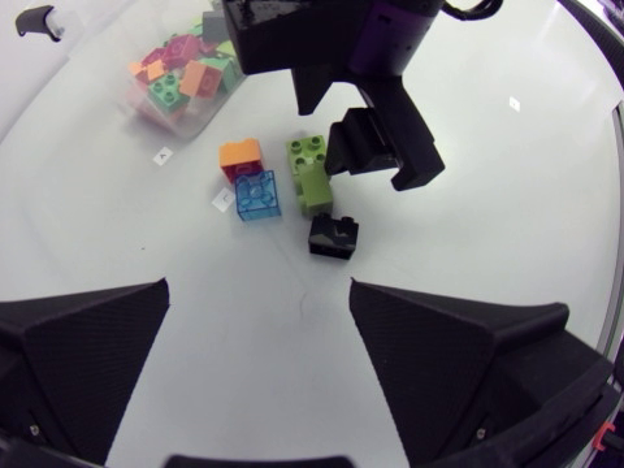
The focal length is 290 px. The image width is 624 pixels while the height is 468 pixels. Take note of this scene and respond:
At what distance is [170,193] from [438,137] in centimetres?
25.3

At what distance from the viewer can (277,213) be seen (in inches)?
8.90

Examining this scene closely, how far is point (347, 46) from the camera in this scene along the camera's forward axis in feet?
0.37

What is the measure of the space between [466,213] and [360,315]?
17.7 cm

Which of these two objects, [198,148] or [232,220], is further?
[198,148]

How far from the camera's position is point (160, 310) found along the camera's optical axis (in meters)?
0.09

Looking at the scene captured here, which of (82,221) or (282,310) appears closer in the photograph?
(282,310)

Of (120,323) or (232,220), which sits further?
(232,220)

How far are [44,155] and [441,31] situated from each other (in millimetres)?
563

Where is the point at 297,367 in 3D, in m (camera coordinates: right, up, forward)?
(-0.008, -0.097, 0.199)

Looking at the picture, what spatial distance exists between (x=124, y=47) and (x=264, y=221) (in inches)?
6.48

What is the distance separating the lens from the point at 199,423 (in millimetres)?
184

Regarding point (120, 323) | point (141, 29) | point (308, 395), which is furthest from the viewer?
point (308, 395)

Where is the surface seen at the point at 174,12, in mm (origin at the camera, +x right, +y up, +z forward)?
(-84, 147, 138)

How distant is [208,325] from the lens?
20.7 cm

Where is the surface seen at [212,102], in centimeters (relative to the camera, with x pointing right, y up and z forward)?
(-9.0, 12.3, 24.3)

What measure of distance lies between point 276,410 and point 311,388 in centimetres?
3.1

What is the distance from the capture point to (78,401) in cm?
4.2

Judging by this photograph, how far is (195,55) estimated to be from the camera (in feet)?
0.61

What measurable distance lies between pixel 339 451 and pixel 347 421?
0.089 feet

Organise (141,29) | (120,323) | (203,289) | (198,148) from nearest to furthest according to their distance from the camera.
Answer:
(120,323) < (141,29) < (203,289) < (198,148)

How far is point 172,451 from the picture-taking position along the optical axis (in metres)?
0.17

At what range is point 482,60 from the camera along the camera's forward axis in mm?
283
